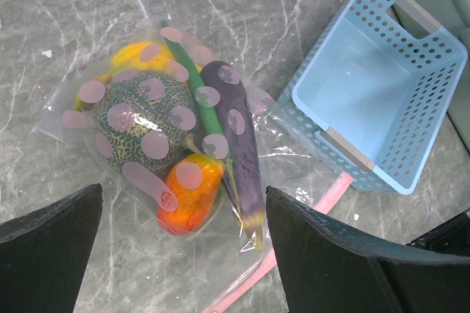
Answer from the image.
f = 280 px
Question: How far ahead along the tool axis is the netted green melon from the TCP?
Answer: Roughly 11.6 cm.

Question: How far ahead along the tool axis is the dark purple eggplant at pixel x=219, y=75 from the TCP?
Answer: Roughly 17.5 cm.

Question: Gripper pointing at the netted green melon with under 4 cm of offset from its axis? Reply YES or NO.
Answer: NO.

Question: Does the hand's line of travel pass the dark purple eggplant at a distance of 2.3 cm or less? Reply YES or NO.
Answer: NO.

